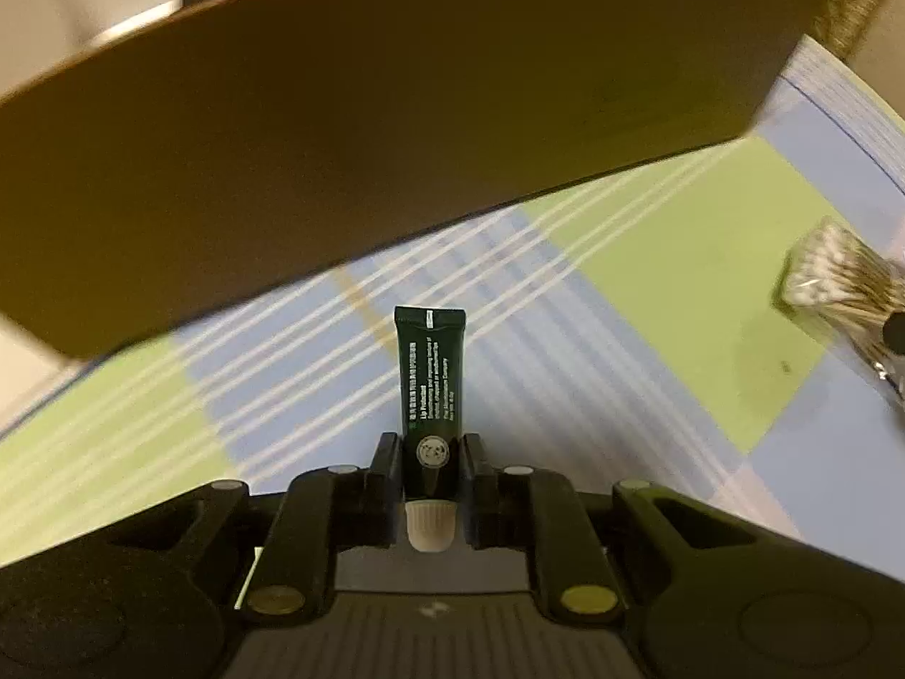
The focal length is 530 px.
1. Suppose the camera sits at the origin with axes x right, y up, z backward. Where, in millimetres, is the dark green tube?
(-1, -16, -151)
